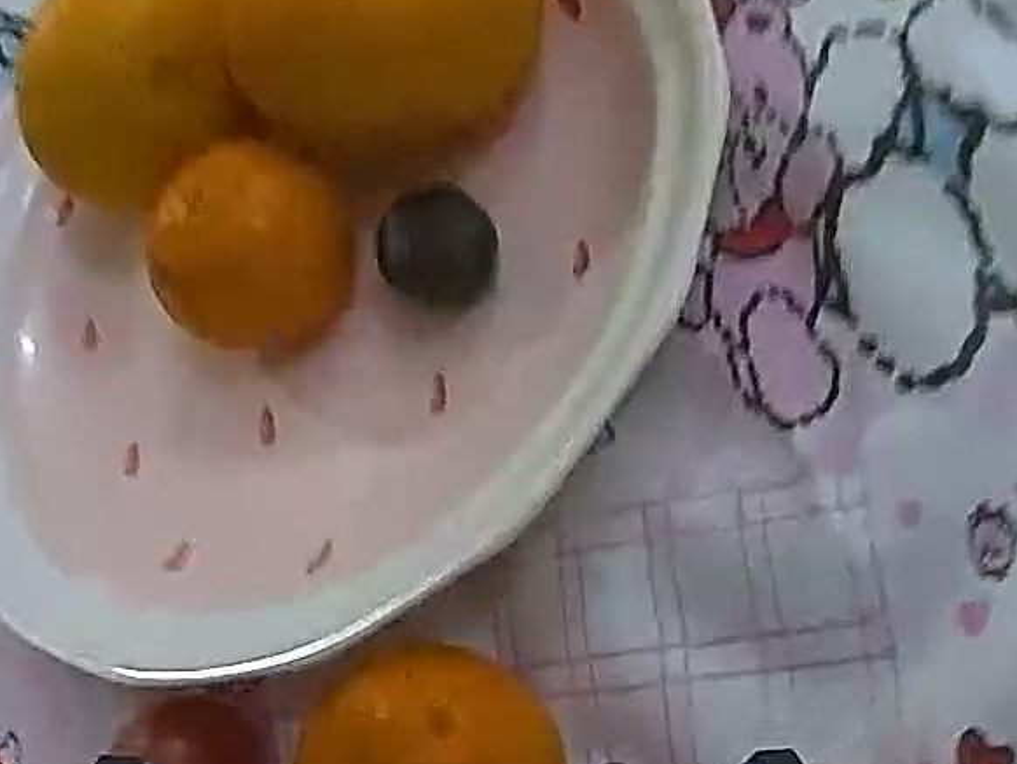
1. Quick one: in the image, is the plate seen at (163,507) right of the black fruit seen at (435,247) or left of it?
left
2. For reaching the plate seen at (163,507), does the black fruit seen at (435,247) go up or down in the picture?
down
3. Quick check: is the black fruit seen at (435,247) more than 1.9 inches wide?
no
